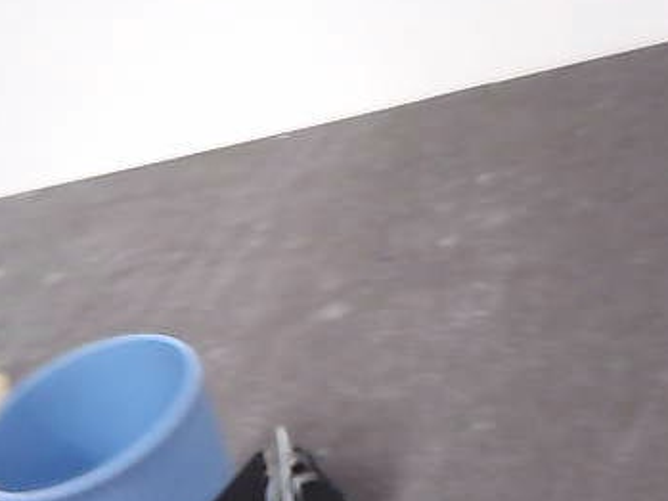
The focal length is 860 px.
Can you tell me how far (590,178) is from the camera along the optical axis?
0.55m

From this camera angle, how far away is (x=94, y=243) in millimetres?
709

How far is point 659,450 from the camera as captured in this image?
13.25 inches

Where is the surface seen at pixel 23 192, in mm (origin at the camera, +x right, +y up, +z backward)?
(-325, 62, -895)

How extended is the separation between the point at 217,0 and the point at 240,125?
0.11 meters

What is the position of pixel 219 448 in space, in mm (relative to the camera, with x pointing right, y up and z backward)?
(-39, -68, -292)

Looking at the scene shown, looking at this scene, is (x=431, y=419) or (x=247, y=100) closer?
(x=431, y=419)

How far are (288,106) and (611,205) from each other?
35.8cm

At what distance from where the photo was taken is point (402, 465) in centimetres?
37.0

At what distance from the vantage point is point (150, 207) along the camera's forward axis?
0.74 meters

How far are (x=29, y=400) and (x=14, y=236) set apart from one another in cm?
51.8

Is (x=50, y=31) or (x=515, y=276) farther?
(x=50, y=31)

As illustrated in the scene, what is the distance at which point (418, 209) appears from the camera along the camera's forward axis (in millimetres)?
582

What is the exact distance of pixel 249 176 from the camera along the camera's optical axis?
0.73 meters

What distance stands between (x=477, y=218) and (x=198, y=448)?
315 mm

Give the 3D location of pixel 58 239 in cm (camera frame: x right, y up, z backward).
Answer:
(-24.1, 0.9, -74.4)

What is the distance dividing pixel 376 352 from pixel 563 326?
94 mm

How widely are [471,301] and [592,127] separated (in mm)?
209

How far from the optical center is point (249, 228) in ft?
2.10

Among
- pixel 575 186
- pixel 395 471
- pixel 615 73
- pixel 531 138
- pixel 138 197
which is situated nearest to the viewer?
pixel 395 471

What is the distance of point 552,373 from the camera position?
1.293 feet

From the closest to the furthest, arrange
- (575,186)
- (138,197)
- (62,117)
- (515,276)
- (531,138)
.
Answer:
(515,276), (575,186), (531,138), (138,197), (62,117)

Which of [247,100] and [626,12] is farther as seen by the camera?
[247,100]
